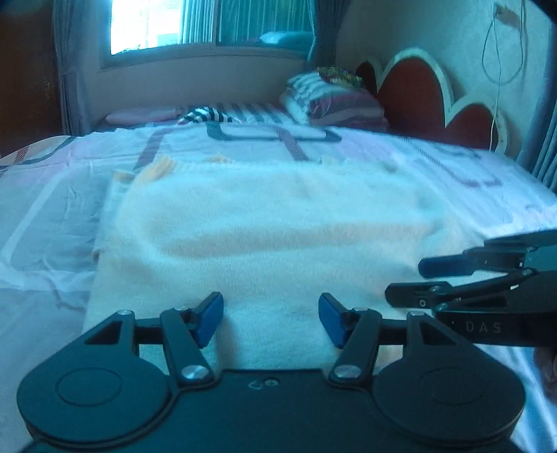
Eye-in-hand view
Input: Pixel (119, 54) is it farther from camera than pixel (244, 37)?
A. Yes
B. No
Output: B
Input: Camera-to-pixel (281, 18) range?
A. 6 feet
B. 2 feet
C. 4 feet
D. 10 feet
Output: A
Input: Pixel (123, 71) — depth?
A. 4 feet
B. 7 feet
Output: A
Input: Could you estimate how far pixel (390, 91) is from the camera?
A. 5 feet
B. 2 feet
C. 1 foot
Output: A
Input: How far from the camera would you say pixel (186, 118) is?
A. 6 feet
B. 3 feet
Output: B
